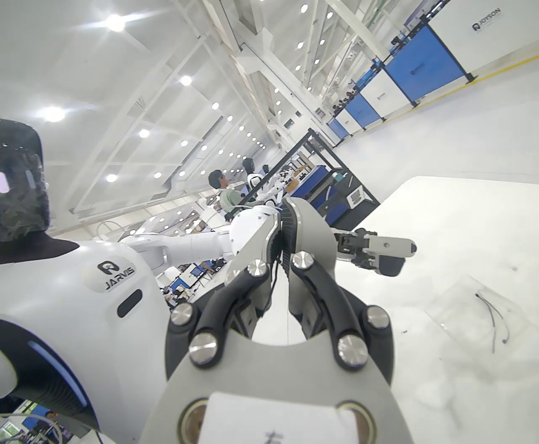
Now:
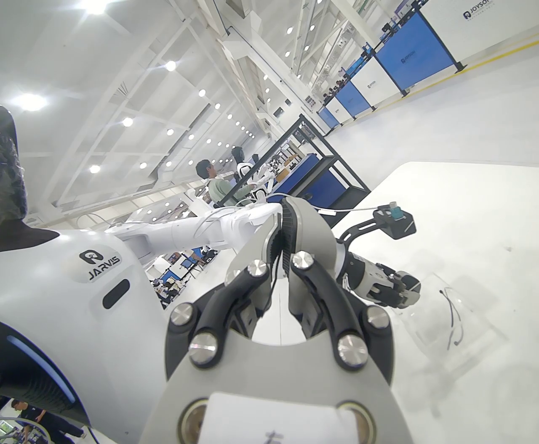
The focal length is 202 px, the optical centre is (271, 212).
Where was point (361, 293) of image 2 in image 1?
hidden
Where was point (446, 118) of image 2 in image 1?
[458, 130]
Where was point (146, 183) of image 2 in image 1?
[159, 191]
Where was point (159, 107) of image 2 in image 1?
[174, 119]
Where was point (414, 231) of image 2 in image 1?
[415, 252]
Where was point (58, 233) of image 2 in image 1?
[78, 245]
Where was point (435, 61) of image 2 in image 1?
[444, 72]
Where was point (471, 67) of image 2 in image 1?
[482, 78]
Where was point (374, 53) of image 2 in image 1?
[384, 65]
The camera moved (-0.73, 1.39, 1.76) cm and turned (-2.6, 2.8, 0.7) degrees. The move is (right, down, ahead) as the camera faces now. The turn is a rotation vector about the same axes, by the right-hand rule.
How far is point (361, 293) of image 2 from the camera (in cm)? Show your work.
Same point in image 1: hidden, so can't triangulate
Depth by eye ≈ 29.7 cm
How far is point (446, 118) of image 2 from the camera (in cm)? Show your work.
Same point in image 1: (458, 130)
Lens distortion: too large to triangulate
Depth by eye ≈ 212.5 cm
